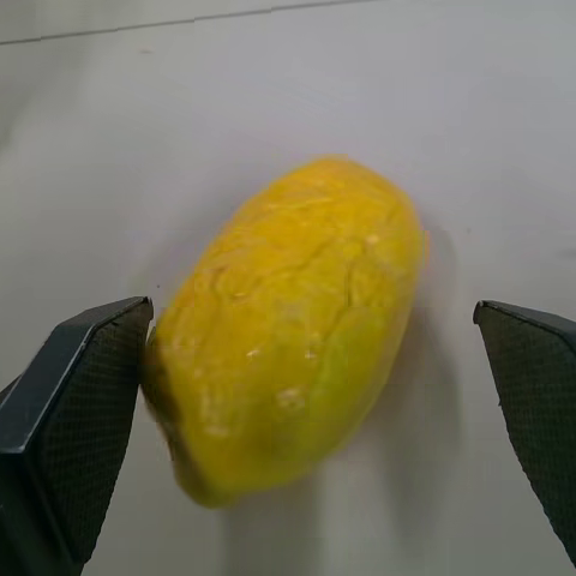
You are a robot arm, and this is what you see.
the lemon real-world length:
8 cm
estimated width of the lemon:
4 cm
